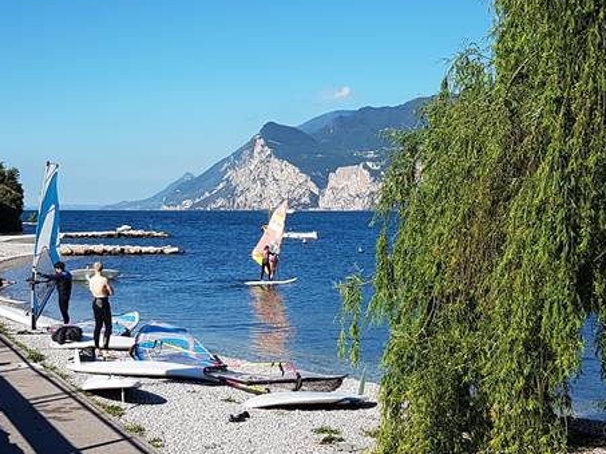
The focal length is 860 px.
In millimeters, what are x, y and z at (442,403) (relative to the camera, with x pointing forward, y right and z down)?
(9294, 1486, 1886)

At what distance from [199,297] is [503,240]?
2945 centimetres

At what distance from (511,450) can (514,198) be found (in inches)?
92.0

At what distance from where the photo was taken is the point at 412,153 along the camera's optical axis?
33.9 ft

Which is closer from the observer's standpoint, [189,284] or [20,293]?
[20,293]

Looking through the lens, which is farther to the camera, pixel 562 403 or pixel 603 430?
pixel 603 430

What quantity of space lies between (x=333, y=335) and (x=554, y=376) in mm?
17165

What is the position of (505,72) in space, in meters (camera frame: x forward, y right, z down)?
(8.72, 2.05, -1.56)

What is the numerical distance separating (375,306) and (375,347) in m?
11.0

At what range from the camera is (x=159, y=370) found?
14.0 meters

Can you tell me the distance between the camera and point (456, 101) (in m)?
9.83

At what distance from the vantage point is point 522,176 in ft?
27.7

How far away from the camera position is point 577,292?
7.89 m

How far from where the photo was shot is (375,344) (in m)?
21.5

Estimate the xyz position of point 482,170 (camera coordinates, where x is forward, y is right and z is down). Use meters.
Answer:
(8.63, 1.79, -0.56)

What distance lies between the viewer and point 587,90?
772cm

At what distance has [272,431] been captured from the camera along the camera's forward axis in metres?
10.8

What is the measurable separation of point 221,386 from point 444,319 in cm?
581

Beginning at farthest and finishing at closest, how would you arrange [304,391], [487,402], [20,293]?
[20,293] → [304,391] → [487,402]

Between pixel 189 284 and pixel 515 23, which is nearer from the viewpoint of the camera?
pixel 515 23

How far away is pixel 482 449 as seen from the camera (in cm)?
962

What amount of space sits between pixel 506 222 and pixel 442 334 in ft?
5.13

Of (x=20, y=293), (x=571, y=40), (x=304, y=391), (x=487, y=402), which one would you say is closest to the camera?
(x=571, y=40)
